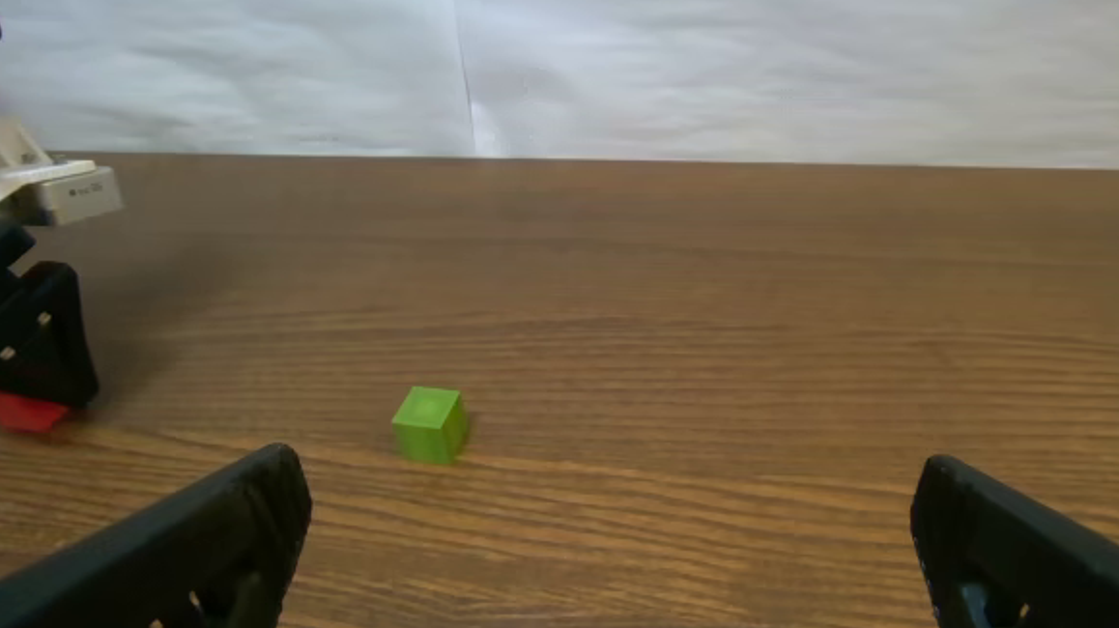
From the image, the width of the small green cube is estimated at four centimetres.
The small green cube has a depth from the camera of thirty-one centimetres.
